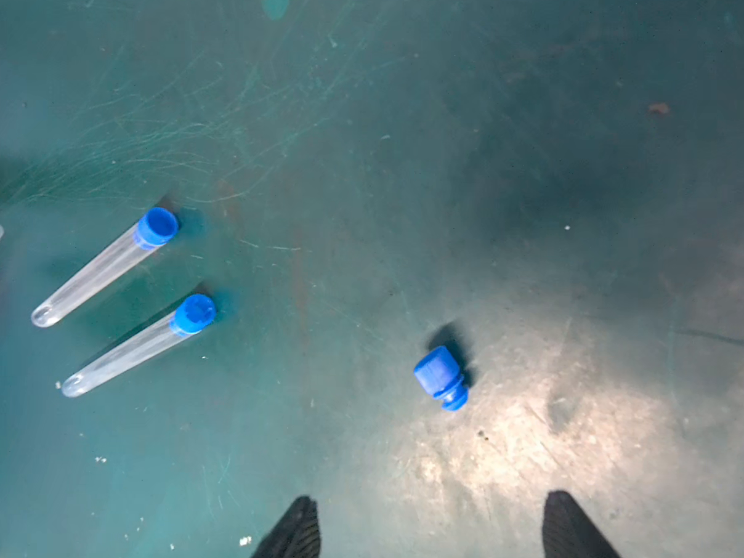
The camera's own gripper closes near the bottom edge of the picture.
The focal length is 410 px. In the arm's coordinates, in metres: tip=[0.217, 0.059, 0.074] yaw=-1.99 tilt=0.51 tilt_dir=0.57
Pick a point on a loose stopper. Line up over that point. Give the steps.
Loose stopper: pixel (441, 378)
Going straight down, the gripper lands at: (500, 398)
Gap right in the image ≈ -0.019 m
Gap up in the image ≈ 0.009 m
Image right, in the arm's axes = (cos(yaw), sin(yaw)) = (cos(-1.99), sin(-1.99)) = (-0.407, -0.913)
Image up, in the arm's axes = (-sin(yaw), cos(yaw)) = (0.913, -0.407)
Move = gap right · image right + gap up · image up = -0.019 · (-0.407, -0.913) + 0.009 · (0.913, -0.407) = (0.016, 0.014) m
Goal = tip + move = (0.217, 0.059) + (0.016, 0.014) = (0.233, 0.073) m
Distance to move = √(0.016² + 0.014²) = 0.021 m
Already lined up (within 0.02 m)? 0.021 ≥ 0.02, so no
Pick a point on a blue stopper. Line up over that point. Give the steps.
Blue stopper: pixel (157, 228)
Going straight down, the gripper lands at: (500, 398)
Gap right in the image ≈ -0.174 m
Gap up in the image ≈ 0.055 m
Image right, in the arm's axes = (cos(yaw), sin(yaw)) = (cos(-1.99), sin(-1.99)) = (-0.407, -0.913)
Image up, in the arm's axes = (-sin(yaw), cos(yaw)) = (0.913, -0.407)
Move = gap right · image right + gap up · image up = -0.174 · (-0.407, -0.913) + 0.055 · (0.913, -0.407) = (0.121, 0.136) m
Goal = tip + move = (0.217, 0.059) + (0.121, 0.136) = (0.338, 0.195) m
Distance to move = √(0.121² + 0.136²) = 0.182 m
Already lined up (within 0.02 m)? 0.182 ≥ 0.02, so no
